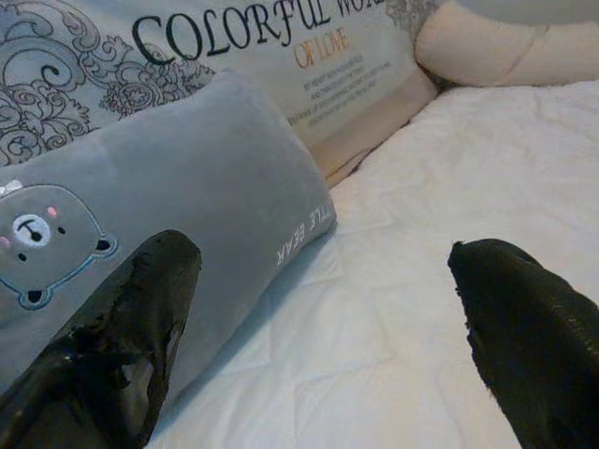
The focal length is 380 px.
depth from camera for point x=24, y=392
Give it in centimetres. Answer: ~5.1cm
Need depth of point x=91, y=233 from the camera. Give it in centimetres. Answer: ~27.3cm
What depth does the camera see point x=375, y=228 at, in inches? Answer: ~19.4in
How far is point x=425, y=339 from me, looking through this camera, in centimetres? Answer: ~32.4cm
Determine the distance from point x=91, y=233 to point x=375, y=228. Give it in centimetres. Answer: ~33.3cm
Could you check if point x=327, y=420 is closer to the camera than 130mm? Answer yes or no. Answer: no
